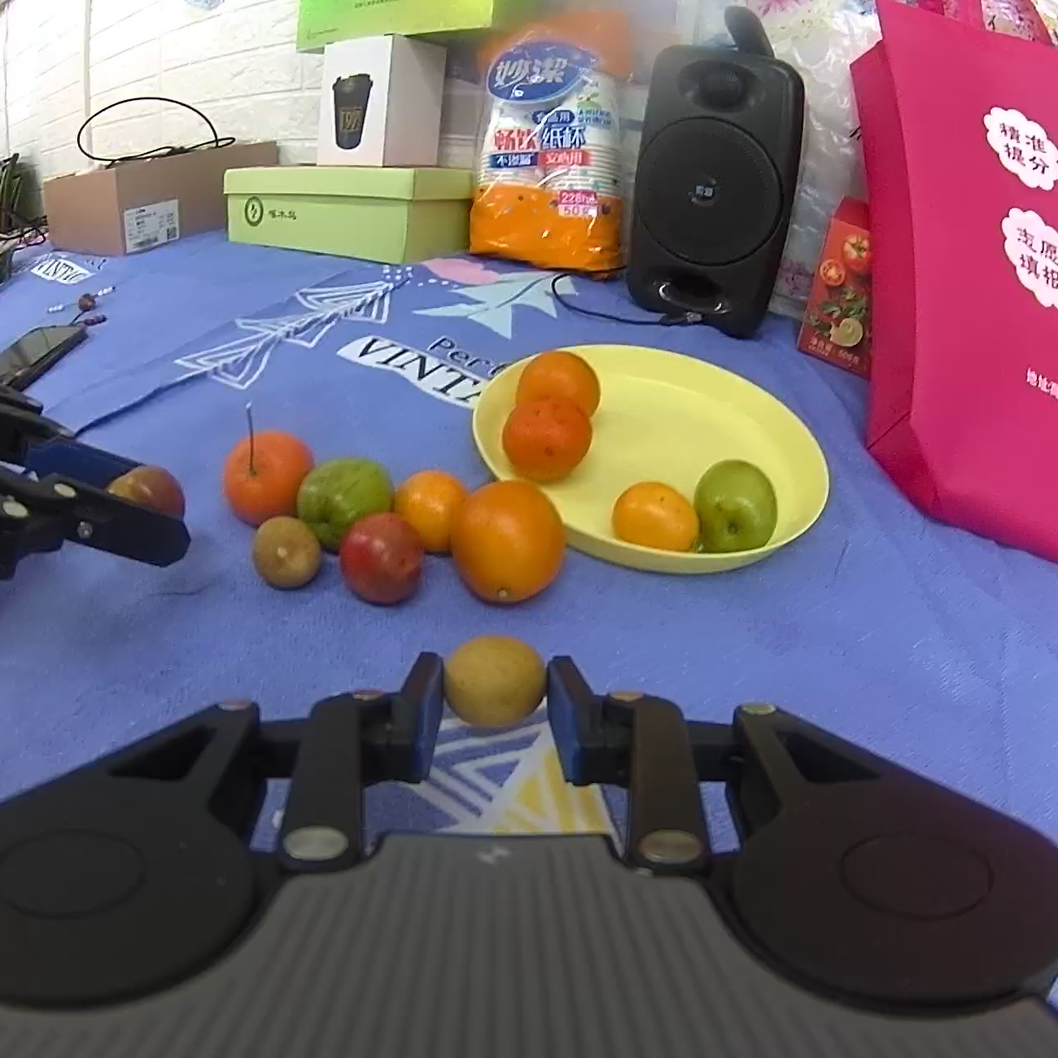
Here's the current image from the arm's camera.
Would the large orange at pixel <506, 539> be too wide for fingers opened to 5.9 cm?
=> No.
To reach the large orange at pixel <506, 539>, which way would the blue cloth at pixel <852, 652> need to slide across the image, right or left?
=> Left.
